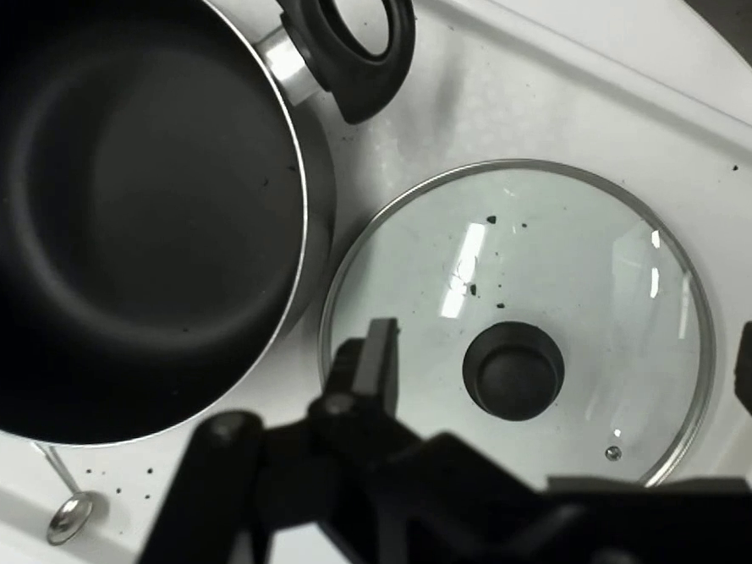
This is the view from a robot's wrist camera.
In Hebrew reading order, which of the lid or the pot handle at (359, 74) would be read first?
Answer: the lid
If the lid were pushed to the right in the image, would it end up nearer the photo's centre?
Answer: no
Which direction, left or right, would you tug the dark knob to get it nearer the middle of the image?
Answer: left
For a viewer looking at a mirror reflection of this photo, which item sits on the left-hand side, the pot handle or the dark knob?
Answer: the dark knob
